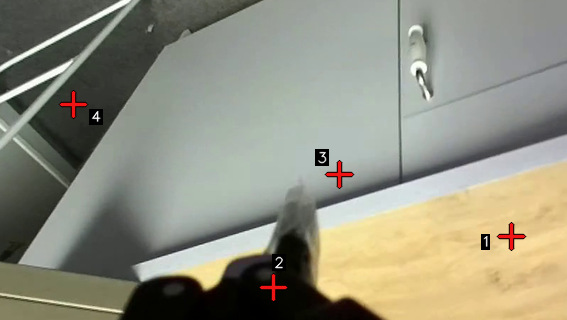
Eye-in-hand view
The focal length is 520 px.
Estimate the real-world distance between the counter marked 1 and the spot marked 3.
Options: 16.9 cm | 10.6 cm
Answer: 16.9 cm
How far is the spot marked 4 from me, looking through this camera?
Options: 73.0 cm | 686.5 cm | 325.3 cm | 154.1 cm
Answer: 154.1 cm
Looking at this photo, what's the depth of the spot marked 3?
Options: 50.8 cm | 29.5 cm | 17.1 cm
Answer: 50.8 cm
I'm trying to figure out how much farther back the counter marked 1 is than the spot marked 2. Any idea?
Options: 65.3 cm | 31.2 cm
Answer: 31.2 cm
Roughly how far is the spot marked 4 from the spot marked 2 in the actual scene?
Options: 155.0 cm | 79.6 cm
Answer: 155.0 cm
